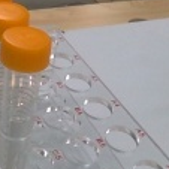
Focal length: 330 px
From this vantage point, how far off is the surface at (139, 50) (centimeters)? 38.8
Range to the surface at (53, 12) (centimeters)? 47.6
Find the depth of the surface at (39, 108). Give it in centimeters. 17.7
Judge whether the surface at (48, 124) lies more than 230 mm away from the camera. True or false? false
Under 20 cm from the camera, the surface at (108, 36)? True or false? false
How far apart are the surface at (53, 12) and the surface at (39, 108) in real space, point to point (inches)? 12.7
